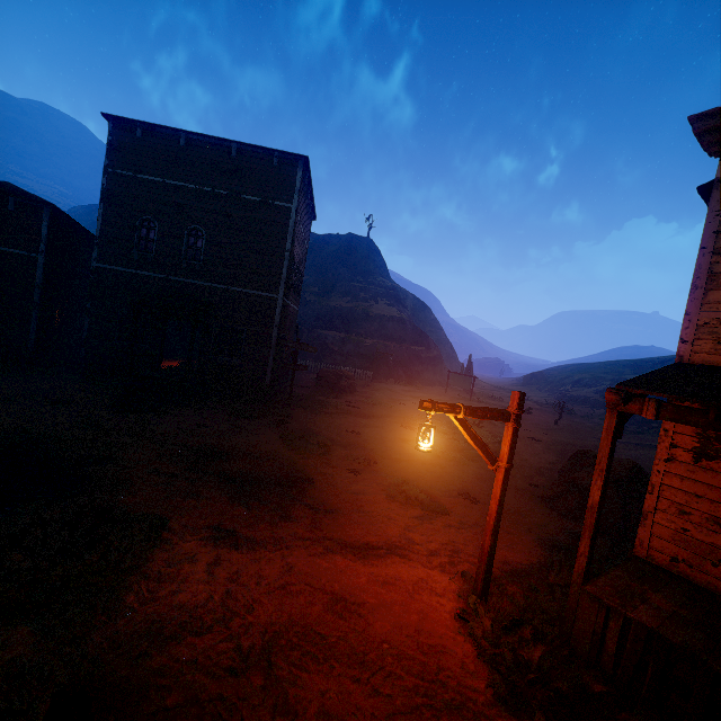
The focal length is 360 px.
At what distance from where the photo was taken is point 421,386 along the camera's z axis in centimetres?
3462

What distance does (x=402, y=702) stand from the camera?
12.7 ft

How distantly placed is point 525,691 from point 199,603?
4.10m

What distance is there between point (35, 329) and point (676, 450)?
2095 cm

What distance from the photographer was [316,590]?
536 cm

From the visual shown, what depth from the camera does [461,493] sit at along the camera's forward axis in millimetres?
9969

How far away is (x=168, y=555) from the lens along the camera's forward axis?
5.57 m

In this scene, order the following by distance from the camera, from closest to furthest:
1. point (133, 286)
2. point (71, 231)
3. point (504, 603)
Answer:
point (504, 603) < point (133, 286) < point (71, 231)

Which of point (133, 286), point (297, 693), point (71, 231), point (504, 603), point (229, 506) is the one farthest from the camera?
point (71, 231)

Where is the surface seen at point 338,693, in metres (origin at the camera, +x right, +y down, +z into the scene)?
(-0.24, 3.57, 3.87)

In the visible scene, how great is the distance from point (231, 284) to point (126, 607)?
13393 millimetres

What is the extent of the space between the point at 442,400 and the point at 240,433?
19615 mm

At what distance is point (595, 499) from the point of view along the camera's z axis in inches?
195

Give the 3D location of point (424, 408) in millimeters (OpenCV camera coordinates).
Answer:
(892, 671, 5055)

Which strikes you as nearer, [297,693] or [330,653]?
[297,693]

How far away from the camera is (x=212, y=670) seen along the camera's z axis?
389cm

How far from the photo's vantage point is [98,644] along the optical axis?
13.0ft

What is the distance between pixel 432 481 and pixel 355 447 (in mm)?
3166

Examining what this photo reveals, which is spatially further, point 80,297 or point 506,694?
point 80,297

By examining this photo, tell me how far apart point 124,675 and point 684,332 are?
8696mm

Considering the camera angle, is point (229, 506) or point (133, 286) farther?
point (133, 286)

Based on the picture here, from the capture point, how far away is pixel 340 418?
16.3 metres

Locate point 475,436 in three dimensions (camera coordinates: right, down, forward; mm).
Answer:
(1748, 1151, 5457)
